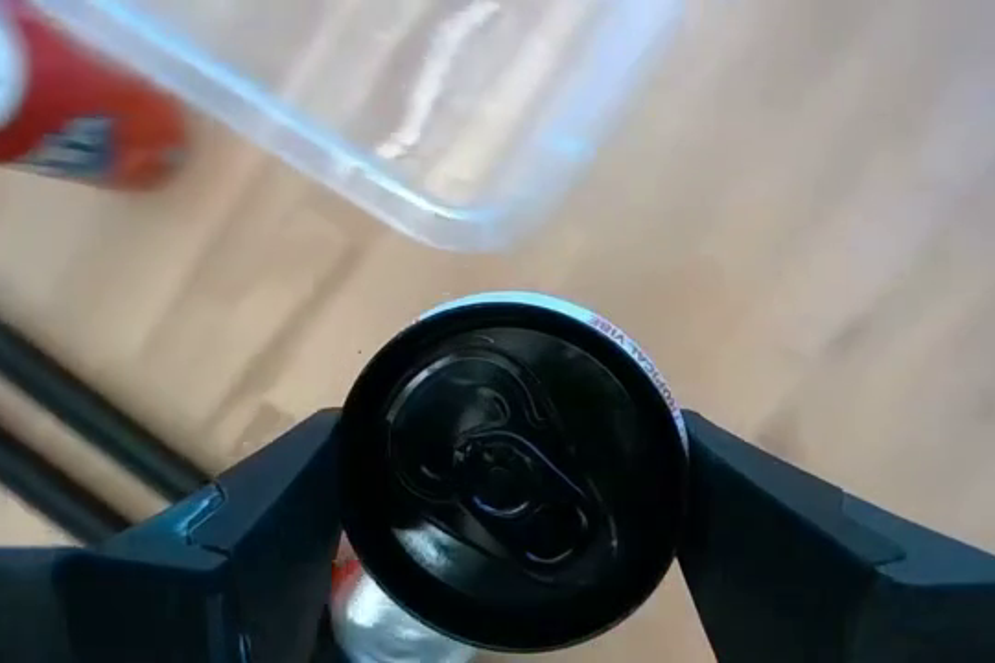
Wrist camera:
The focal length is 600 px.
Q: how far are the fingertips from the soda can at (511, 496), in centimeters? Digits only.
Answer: 1.6
